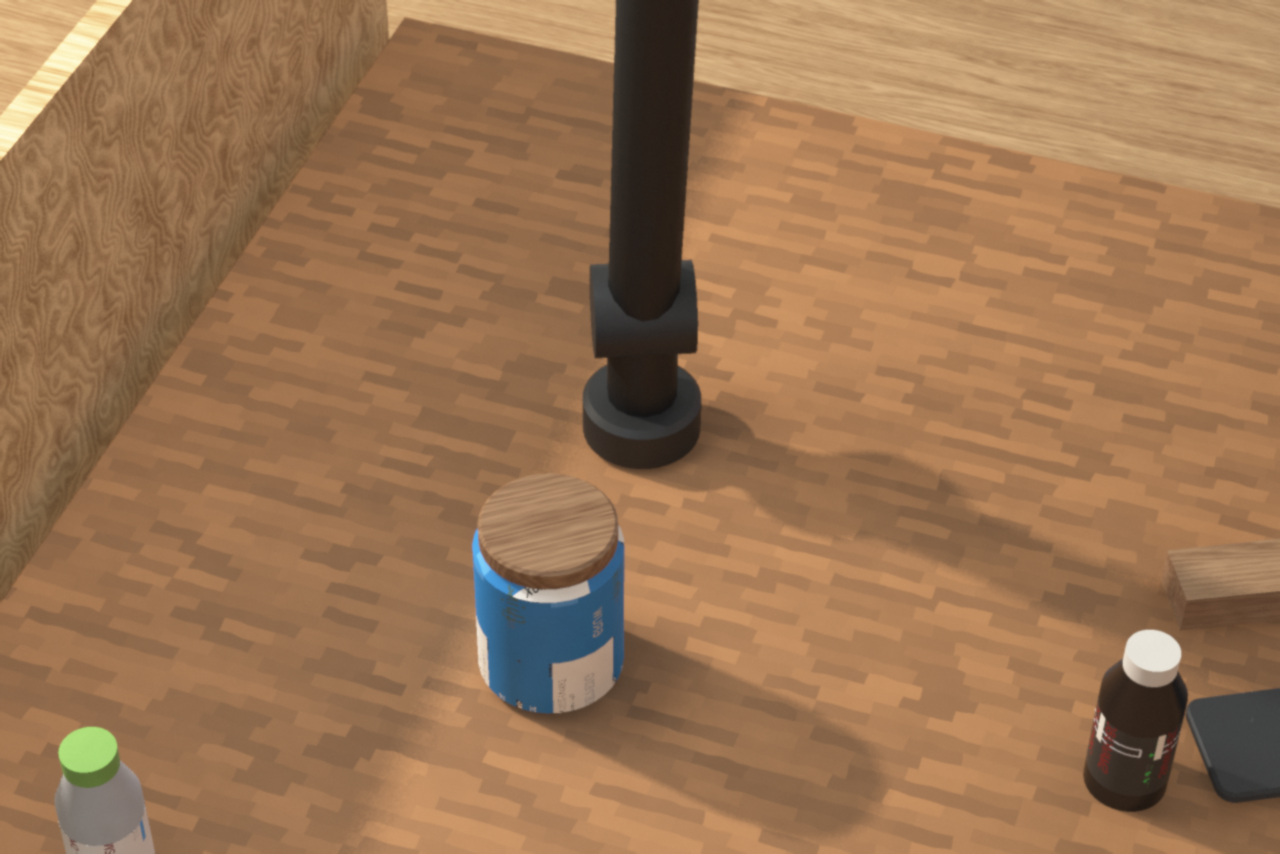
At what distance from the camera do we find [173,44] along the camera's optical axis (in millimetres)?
1715

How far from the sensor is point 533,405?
1.75 meters

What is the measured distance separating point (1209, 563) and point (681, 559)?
32.3 centimetres

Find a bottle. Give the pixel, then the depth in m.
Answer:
[1137,724], 1.463 m

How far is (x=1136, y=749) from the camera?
4.847ft

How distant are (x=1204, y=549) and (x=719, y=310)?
38.1 centimetres

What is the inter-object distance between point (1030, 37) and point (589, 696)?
79.07 inches

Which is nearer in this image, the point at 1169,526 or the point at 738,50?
the point at 1169,526

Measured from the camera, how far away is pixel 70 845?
140.9cm

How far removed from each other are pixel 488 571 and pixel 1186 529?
46.5 cm

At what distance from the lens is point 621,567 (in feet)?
4.97

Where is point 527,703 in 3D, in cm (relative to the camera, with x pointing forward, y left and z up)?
(155.4, 6.6, -16.2)

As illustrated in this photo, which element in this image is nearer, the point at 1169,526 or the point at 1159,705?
the point at 1159,705

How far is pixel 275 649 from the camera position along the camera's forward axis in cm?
159.8

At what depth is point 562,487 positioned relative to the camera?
5.000ft

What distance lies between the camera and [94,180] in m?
1.65

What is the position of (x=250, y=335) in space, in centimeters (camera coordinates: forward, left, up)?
(179.4, 26.3, 6.2)

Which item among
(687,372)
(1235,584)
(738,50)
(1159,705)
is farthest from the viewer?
(738,50)
